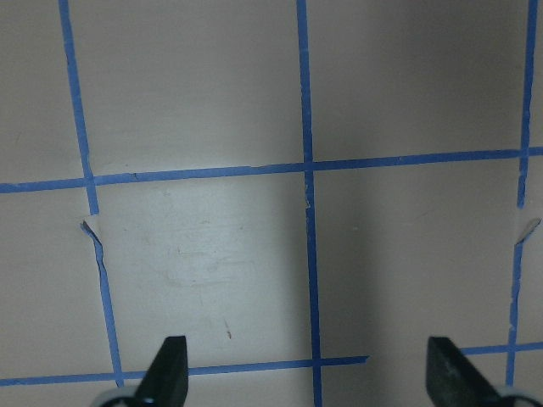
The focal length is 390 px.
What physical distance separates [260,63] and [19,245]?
0.335m

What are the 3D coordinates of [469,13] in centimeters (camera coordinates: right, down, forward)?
(20.2, -19.7, 40.7)

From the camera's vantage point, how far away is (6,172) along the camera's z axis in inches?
16.67

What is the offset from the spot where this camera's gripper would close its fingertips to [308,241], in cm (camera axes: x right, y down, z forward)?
(2.6, -1.5, 28.8)

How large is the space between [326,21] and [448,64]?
0.138 metres

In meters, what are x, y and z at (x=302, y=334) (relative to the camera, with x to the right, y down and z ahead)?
(0.033, 0.158, 0.470)

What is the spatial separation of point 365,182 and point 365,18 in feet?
0.563

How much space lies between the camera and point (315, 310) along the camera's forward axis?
0.465 metres

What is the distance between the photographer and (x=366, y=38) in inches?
16.07

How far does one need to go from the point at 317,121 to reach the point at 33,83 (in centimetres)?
30.0

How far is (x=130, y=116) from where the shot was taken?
1.365 ft

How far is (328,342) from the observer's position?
18.65 inches

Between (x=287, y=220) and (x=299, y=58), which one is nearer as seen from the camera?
(x=299, y=58)

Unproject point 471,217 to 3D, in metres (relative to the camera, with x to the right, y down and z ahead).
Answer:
(0.225, 0.017, 0.449)

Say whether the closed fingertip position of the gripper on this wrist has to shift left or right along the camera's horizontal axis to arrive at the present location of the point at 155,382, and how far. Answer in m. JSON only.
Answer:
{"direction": "left", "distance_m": 0.046}

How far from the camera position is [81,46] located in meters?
0.401

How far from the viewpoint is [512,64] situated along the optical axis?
1.373 feet

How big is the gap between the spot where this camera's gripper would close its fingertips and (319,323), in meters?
0.322

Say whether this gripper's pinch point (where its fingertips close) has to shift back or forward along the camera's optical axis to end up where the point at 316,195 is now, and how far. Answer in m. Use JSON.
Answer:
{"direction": "forward", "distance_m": 0.278}

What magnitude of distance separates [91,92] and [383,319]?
415 millimetres

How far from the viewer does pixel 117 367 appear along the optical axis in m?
0.472

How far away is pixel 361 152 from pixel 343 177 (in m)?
0.034

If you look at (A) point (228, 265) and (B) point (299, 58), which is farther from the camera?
(A) point (228, 265)

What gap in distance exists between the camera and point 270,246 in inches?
17.65

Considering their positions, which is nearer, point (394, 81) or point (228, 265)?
point (394, 81)
